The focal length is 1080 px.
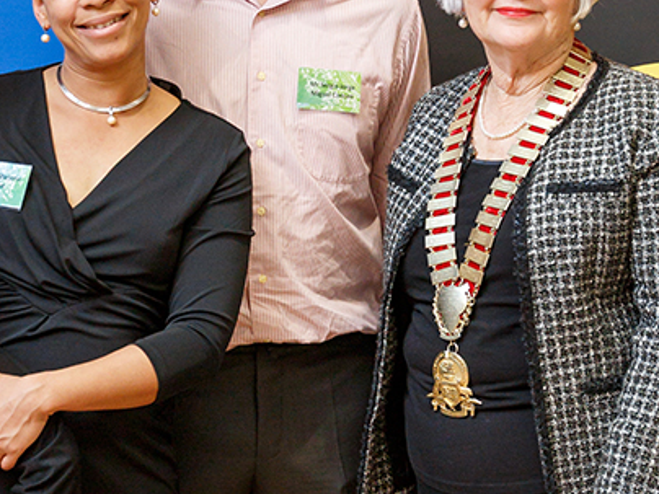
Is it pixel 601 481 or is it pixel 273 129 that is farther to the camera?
pixel 273 129

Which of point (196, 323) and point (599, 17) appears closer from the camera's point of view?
point (196, 323)

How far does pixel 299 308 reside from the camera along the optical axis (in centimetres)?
226

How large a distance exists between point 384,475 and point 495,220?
1.85 feet

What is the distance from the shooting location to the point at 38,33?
2612mm

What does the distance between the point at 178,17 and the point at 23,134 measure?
55cm

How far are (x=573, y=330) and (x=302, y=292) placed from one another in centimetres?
72

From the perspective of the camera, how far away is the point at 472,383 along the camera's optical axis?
1.79 metres

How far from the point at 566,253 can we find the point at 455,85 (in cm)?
46

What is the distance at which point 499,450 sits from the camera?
69.5 inches

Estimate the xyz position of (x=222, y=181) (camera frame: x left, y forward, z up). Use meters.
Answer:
(0.19, 1.90, 0.11)

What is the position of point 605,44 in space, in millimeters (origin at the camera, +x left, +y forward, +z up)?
(-654, 2510, 478)

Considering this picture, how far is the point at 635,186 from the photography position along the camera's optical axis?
1.72 meters

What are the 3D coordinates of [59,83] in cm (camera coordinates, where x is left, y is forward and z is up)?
(49, 197, 30)

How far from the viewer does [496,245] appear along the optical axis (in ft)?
5.82

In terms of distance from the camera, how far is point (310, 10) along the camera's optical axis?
2.31 meters

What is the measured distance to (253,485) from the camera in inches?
90.1

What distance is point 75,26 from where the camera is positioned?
187 cm

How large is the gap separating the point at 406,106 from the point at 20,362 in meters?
1.03

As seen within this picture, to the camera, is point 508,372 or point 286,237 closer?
point 508,372

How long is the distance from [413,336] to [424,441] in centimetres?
18
